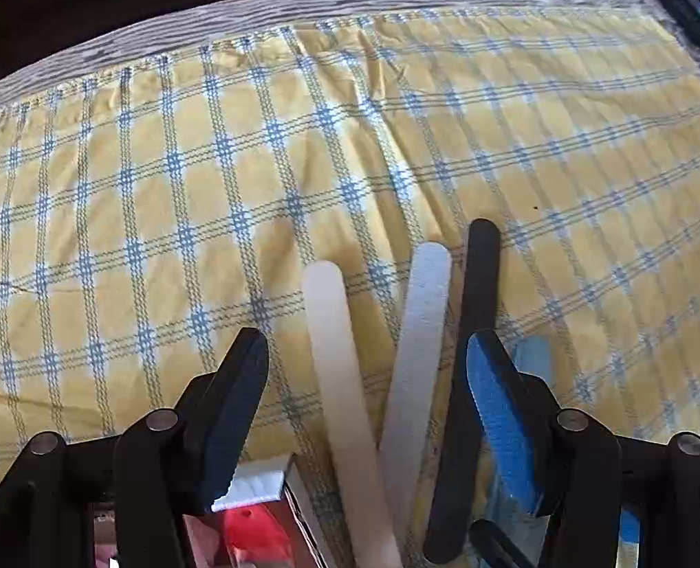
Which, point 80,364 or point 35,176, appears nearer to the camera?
point 80,364

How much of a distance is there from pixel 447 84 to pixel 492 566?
263mm

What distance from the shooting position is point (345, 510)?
0.522 ft

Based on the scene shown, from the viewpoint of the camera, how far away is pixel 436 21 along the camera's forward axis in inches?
10.43

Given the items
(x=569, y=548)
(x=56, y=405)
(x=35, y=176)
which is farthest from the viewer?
(x=35, y=176)

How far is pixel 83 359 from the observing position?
176mm

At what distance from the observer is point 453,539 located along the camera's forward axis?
0.162m

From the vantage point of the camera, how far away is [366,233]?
20.6 centimetres

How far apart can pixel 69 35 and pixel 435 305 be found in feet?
2.756

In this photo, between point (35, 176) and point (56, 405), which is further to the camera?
point (35, 176)

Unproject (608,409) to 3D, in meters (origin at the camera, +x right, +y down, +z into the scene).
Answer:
(0.138, 0.073, 0.193)

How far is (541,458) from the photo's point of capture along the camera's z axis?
71mm

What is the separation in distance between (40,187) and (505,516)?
30.4 centimetres

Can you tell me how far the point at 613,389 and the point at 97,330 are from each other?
10.62 inches

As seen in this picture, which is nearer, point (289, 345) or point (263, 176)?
point (289, 345)

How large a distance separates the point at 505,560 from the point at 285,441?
0.341ft

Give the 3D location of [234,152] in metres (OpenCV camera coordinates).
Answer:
(-0.063, -0.069, 0.215)

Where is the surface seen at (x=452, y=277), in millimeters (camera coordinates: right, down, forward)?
(51, -3, 206)

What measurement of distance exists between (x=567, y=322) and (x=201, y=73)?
0.261 m

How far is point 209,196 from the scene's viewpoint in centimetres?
20.7

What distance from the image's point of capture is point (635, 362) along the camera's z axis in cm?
20.2

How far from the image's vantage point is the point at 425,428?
180 millimetres

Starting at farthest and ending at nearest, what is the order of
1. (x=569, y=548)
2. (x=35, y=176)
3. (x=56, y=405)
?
(x=35, y=176) → (x=56, y=405) → (x=569, y=548)
